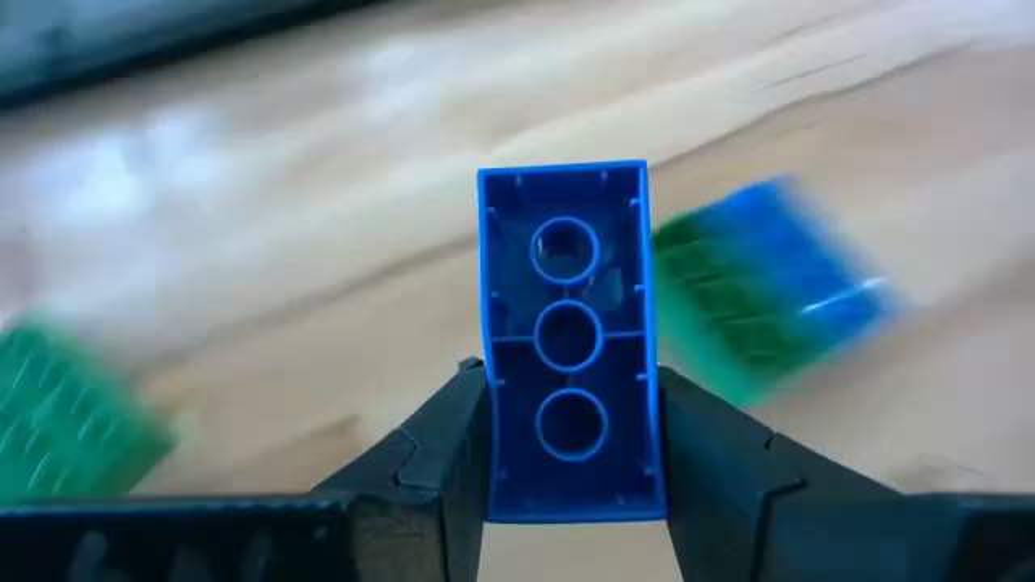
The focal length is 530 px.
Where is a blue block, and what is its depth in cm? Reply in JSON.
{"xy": [561, 212], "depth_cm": 9.6}
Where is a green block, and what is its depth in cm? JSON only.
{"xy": [84, 442], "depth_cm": 15.7}
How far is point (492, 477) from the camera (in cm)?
9.1
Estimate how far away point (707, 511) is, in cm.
7.4
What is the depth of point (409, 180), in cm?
21.8
